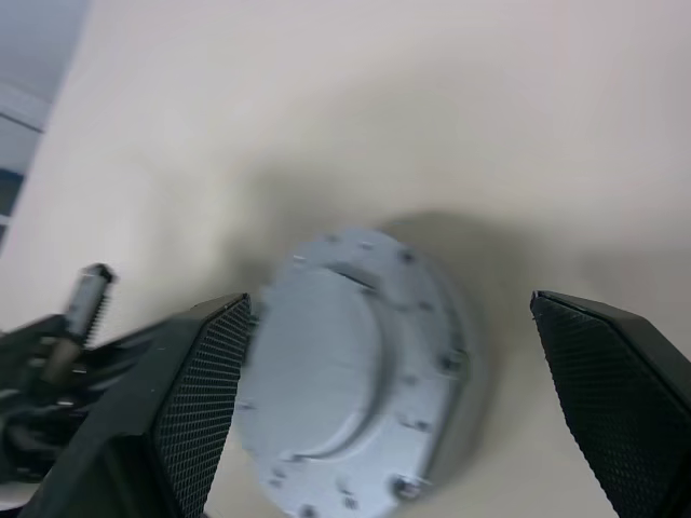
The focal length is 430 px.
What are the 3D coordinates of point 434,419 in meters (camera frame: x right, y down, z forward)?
(0.024, 0.041, 0.108)

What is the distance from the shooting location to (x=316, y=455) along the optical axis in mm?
122

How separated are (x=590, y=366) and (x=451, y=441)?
0.168 feet

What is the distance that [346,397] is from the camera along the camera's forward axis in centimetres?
11.7

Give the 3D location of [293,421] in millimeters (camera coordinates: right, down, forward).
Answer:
(-14, 48, 127)

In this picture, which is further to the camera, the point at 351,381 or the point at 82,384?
the point at 82,384

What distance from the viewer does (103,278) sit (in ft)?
0.602

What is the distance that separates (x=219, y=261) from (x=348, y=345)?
0.438 ft

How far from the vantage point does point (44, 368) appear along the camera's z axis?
0.152 m

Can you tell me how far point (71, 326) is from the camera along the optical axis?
6.51 inches

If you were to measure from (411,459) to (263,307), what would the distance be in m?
0.068

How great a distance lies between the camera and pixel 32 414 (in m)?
0.148

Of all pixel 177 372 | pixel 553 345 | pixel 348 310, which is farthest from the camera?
pixel 348 310

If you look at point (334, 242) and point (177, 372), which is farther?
point (334, 242)

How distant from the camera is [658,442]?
0.197 feet

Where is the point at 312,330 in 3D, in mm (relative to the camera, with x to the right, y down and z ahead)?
(-8, 22, 130)

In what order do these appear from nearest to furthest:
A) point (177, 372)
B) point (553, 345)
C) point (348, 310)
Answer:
1. point (177, 372)
2. point (553, 345)
3. point (348, 310)

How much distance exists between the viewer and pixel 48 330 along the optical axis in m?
0.158

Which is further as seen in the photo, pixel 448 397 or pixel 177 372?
pixel 448 397

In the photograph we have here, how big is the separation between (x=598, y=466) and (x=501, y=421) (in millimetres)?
44

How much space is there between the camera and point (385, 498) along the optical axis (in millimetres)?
111

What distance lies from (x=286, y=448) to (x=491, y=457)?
2.31 inches
